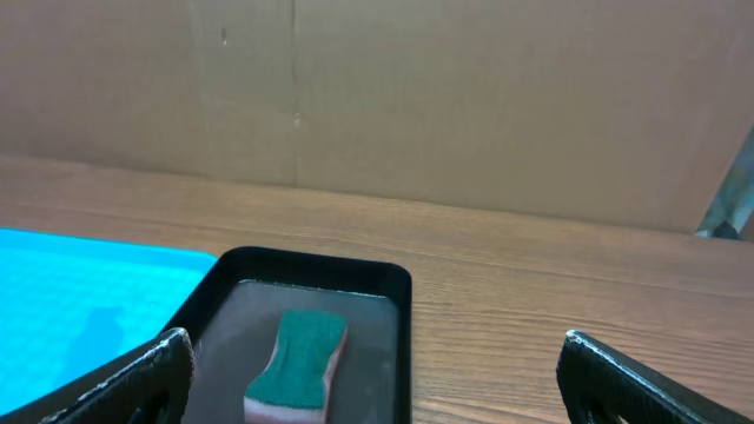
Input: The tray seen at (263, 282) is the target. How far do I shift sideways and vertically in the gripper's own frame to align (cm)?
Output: Left 11.8 cm, then down 16.4 cm
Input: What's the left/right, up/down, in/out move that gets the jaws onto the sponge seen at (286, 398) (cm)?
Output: Left 5.9 cm, then down 15.0 cm, then forward 10.8 cm
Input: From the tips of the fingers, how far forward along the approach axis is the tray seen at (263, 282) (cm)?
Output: About 26.1 cm
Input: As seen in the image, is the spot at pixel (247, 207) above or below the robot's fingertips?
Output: Above
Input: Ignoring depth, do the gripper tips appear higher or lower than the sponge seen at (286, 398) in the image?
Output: Higher
